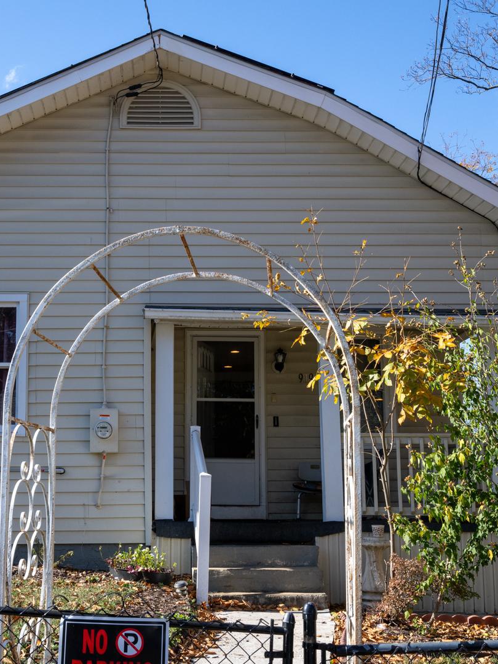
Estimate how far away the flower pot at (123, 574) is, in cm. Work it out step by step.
Edges: (109, 572), (141, 577)
Real size ≈ 31.8 cm
Apparent size = √((141 - 109)² + (577 - 572)²) = 32 px
Focal length ≈ 840 px
Depth = focal length · real size / apparent size = 840 · 31.8 / 32 = 834.8 cm
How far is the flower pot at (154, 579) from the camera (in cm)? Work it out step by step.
Edges: (140, 575), (173, 576)
Real size ≈ 30.7 cm
Apparent size = √((173 - 140)² + (576 - 575)²) = 33 px
Depth = focal length · real size / apparent size = 840 · 30.7 / 33 = 781.5 cm
